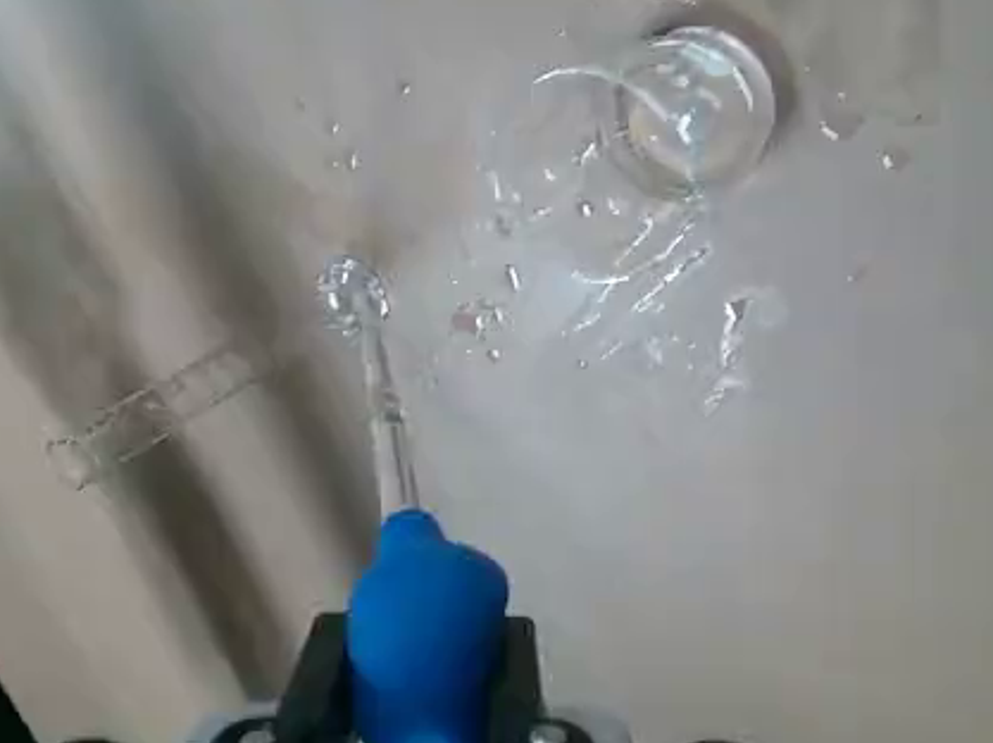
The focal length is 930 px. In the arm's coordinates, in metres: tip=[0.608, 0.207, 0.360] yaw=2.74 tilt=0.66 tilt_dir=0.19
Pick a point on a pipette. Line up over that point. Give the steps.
Pipette: pixel (396, 546)
Where the gripper would land: (881, 153)
Error right in the picture ≈ -0.006 m
Error up in the picture ≈ 0.020 m (measured parallel to the ground, though from here the point appears below the landing spot)
Picture right, in the arm's axes = (cos(yaw), sin(yaw)) = (cos(2.74), sin(2.74)) = (-0.920, 0.391)
Picture up, in the arm's axes = (-sin(yaw), cos(yaw)) = (-0.391, -0.920)
Move = error right × picture right + error up × picture up = -0.006 × (-0.920, 0.391) + 0.020 × (-0.391, -0.920) = (-0.002, -0.021) m
Goal = tip + move = (0.608, 0.207) + (-0.002, -0.021) = (0.606, 0.186) m
Distance to move = √((-0.002)² + (-0.021)²) = 0.021 m
Lined up before moving (within 0.02 m)? 0.021 ≥ 0.02, so no
